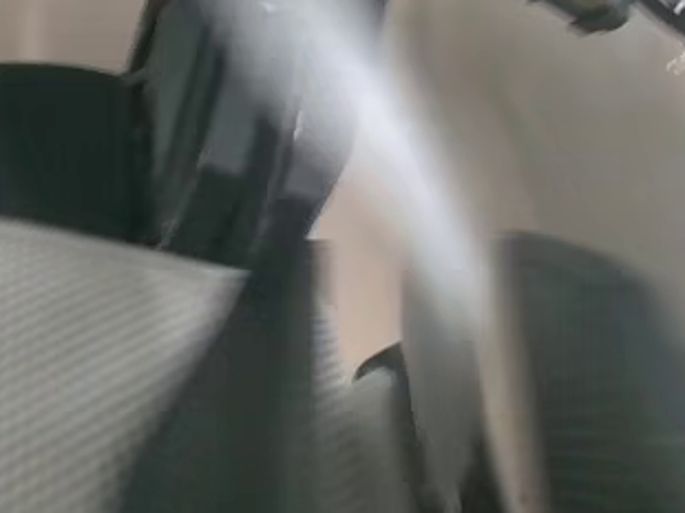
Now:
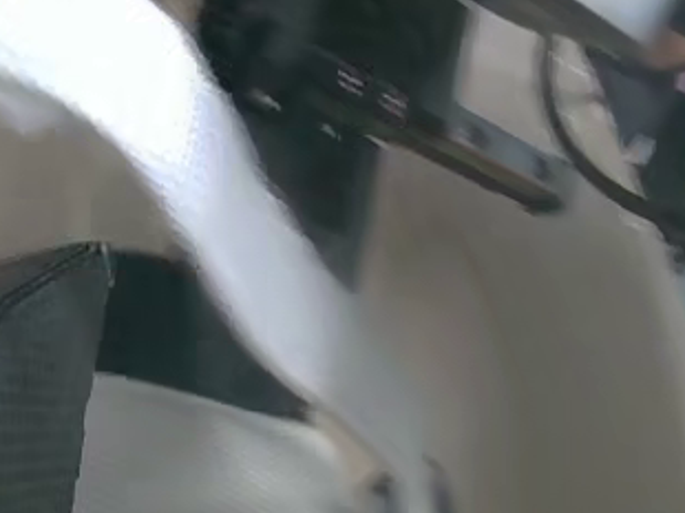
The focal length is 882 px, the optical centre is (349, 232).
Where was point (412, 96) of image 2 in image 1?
out of view
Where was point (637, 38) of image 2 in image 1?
out of view
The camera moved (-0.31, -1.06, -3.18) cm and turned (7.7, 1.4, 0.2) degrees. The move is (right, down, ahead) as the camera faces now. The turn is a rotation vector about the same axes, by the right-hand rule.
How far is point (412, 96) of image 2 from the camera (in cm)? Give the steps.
In image 1: out of view, so can't triangulate
Depth ≈ 15.6 cm
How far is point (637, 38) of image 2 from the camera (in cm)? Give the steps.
In image 1: out of view, so can't triangulate
Depth ≈ 12.6 cm
